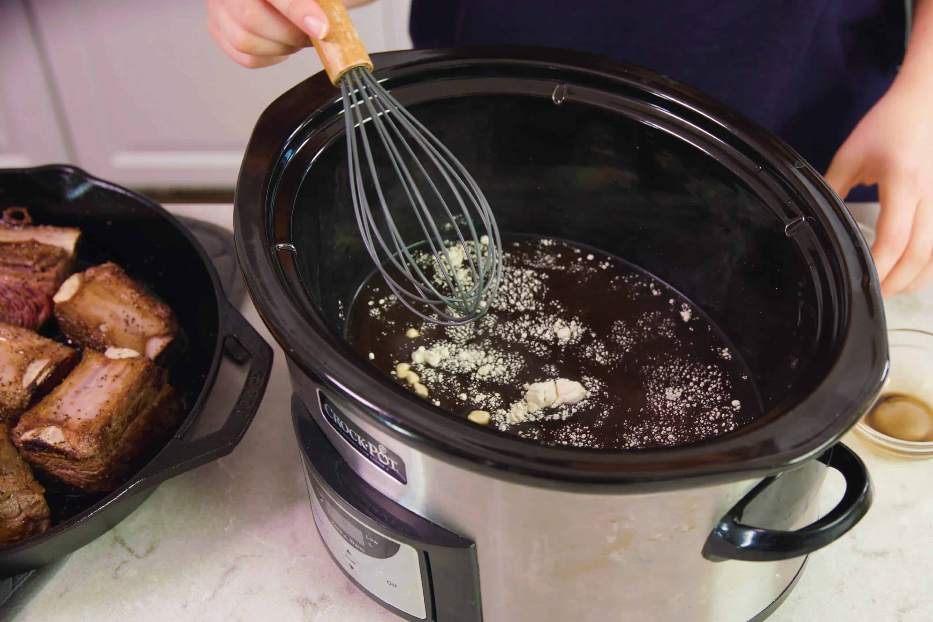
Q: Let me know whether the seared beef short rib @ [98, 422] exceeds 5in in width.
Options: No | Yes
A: No
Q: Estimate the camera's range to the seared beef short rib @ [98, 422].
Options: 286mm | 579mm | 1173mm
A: 579mm
